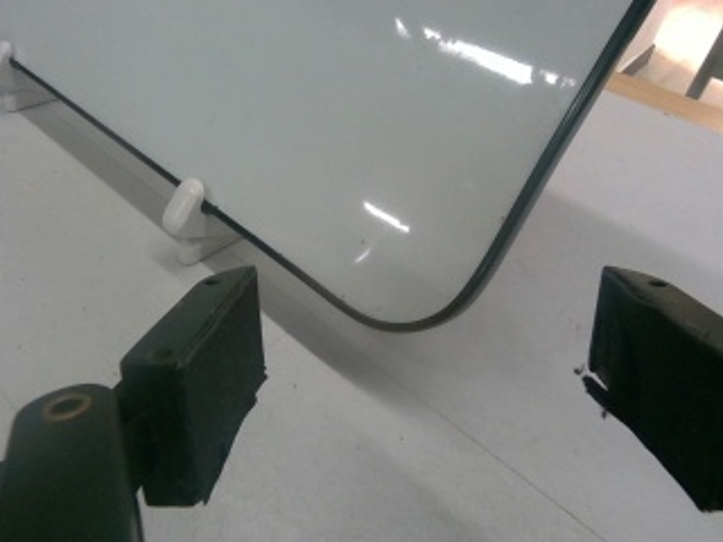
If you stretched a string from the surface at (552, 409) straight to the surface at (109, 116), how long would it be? 22.7 centimeters
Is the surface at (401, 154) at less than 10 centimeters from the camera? nope
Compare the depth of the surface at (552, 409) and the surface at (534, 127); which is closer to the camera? the surface at (534, 127)
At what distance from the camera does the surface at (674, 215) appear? 25.7 centimeters
